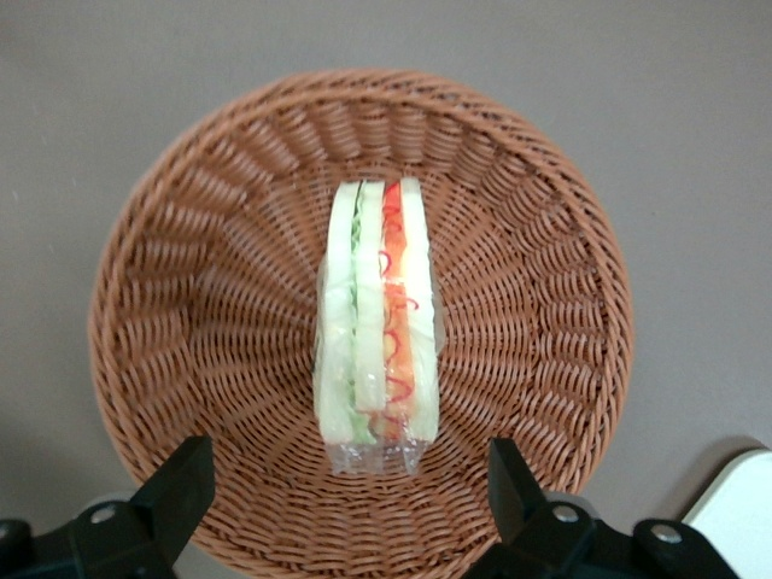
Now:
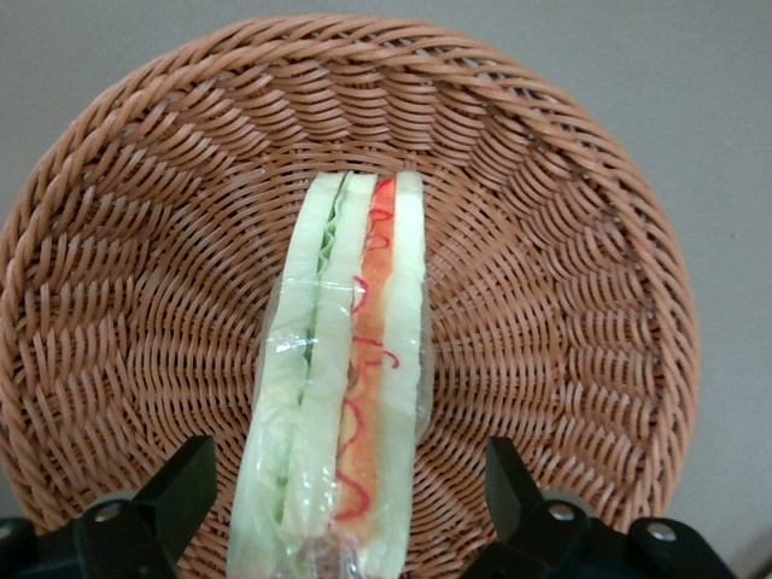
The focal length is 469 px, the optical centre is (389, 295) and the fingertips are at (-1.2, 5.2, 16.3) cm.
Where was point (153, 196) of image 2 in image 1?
[213, 208]
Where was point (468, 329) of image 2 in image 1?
[461, 296]
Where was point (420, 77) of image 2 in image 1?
[414, 109]
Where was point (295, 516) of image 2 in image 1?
[365, 397]
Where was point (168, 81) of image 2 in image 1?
[234, 121]
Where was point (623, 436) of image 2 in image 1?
[584, 366]
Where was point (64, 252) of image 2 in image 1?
[150, 254]
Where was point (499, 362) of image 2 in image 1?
[487, 321]
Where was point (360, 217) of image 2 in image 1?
[376, 212]
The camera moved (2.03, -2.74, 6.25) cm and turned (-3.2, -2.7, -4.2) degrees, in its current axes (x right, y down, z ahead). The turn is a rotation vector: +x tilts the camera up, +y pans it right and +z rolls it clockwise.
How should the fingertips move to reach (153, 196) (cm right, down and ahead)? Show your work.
In image 1: (213, 208)
Lens distortion: small
Without the rotation = (213, 208) rotated by (3.2, 2.7, 4.2) degrees = (243, 170)
Disparity in x = 243 − 153 = 90 px
Pixels from centre = 243 − 389 = -146 px
Depth = (focal length × move right − pixels from centre × move ahead) / disparity = (469 × 2.03 − (-146) × 6.25) / 90 = (952.07 − (-912.5)) / 90 = 1864.57 / 90 = 20.7 cm
Right of the camera = (x − centre x) × depth / focal length = (153 − 389) × 20.7 / 469 = -10.4 cm
Down from the camera = (y − centre y) × depth / focal length = (196 − 295) × 20.7 / 469 = -4.4 cm
From the fingertips = (right, down, depth) − fingertips = (-10.4, -4.4, 20.7) − (-1.2, 5.2, 16.3) = (-9.2, -9.6, 4.4) cm
Is that point where the fingertips would close? no
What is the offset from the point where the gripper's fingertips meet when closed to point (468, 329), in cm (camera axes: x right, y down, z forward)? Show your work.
In image 1: (461, 296)
Lens distortion: small
Without the rotation = (461, 296) rotated by (3.2, 2.7, 4.2) degrees = (485, 276)
Disparity in y = 276 − 329 = -53 px
Pixels from centre = 276 − 295 = -19 px
Depth = (focal length × move down − pixels from centre × move ahead) / disparity = (469 × (-2.74) − (-19) × 6.25) / (-53) = (-1285.06 − (-118.75)) / (-53) = -1166.31 / (-53) = 22.0 cm
Right of the camera = (x − centre x) × depth / focal length = (468 − 389) × 22.0 / 469 = 3.7 cm
Down from the camera = (y − centre y) × depth / focal length = (329 − 295) × 22.0 / 469 = 1.6 cm
From the fingertips = (right, down, depth) − fingertips = (3.7, 1.6, 22.0) − (-1.2, 5.2, 16.3) = (4.9, -3.6, 5.7) cm
Is that point where the fingertips would close? no
